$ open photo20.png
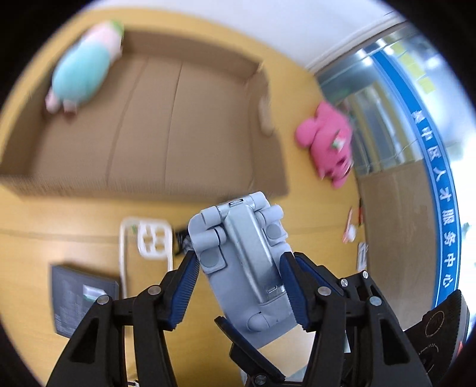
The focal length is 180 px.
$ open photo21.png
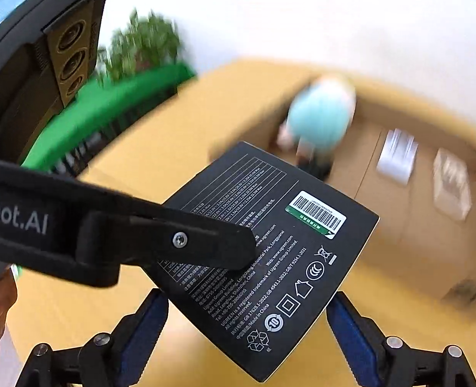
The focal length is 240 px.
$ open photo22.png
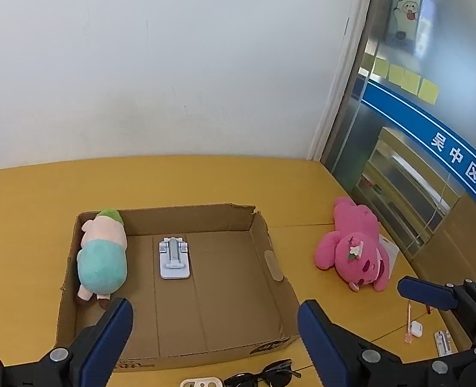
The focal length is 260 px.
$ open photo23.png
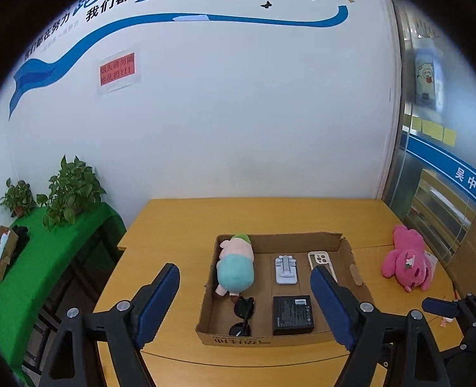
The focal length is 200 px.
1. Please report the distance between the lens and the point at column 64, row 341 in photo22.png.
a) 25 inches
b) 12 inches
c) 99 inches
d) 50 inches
b
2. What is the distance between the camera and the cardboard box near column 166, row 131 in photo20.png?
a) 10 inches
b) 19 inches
a
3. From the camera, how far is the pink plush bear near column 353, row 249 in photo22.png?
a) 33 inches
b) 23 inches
b
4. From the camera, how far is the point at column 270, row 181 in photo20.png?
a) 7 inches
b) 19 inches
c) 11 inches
c
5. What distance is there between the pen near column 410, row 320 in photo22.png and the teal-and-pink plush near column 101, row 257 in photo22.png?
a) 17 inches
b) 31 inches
b
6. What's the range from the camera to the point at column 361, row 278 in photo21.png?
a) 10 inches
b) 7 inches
a
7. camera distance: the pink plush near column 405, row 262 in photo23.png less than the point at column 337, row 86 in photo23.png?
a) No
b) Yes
b
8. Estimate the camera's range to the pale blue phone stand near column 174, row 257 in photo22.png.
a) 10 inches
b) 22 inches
b
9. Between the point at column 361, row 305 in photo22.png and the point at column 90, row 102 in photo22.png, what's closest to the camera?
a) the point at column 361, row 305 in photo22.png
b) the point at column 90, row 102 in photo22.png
a
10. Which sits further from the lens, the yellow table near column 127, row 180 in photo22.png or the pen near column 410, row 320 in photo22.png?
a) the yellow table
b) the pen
a
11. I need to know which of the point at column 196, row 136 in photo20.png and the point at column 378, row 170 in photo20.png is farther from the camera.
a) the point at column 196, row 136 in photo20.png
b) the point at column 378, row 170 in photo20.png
b
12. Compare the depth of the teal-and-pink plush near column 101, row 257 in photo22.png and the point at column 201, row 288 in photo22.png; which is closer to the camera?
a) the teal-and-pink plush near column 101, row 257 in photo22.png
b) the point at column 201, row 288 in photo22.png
a
